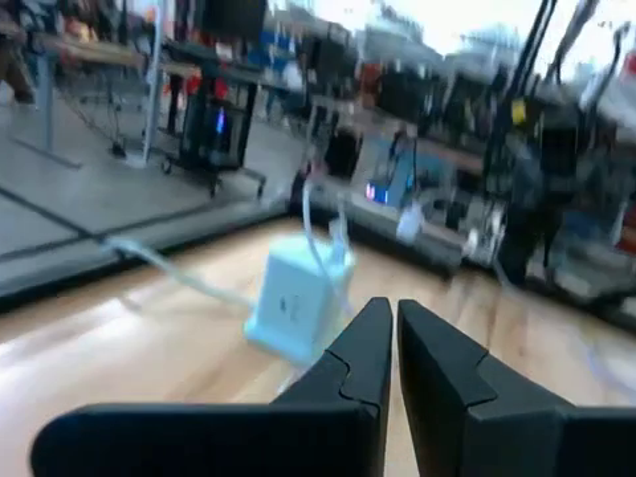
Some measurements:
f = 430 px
What distance is there between the surface at 402,431 and the surface at 176,114?
1: 7.9 m 2: 3.9 m
Answer:
2
Can you tell how far the surface at 176,114 is from the camera?
1: 3.8 m 2: 2.7 m
Answer:
1
Between the surface at 259,257 and the surface at 13,232, what's the distance?
1: 5.6 m 2: 3.5 m 3: 2.2 m 4: 8.9 m
Answer:
3
What's the distance from my viewpoint to the surface at 620,176?
1: 0.3 m 2: 0.5 m
Answer:
2
Which has the lower depth value, the surface at 456,23 or the surface at 402,431?
1: the surface at 456,23 2: the surface at 402,431
Answer:
2
